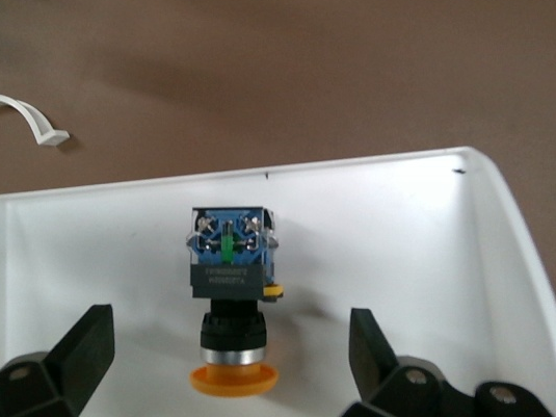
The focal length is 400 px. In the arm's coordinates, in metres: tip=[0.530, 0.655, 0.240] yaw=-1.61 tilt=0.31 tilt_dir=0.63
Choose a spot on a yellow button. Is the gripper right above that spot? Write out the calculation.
Yellow button: pixel (230, 317)
Where the gripper would land: (243, 307)
Gap right in the image: about -0.006 m
Gap up in the image: about -0.004 m
Image right, in the arm's axes = (cos(yaw), sin(yaw)) = (cos(-1.61), sin(-1.61)) = (-0.039, -0.999)
Image up, in the arm's axes = (-sin(yaw), cos(yaw)) = (0.999, -0.039)
Move = gap right * image right + gap up * image up = -0.006 * (-0.039, -0.999) + (-0.004) * (0.999, -0.039) = (-0.004, 0.006) m
New position = tip + move = (0.530, 0.655) + (-0.004, 0.006) = (0.526, 0.661) m
Distance to move = sqrt((-0.004)^2 + 0.006^2) = 0.007 m
Lined up (within 0.02 m)? 0.007 < 0.02, so yes
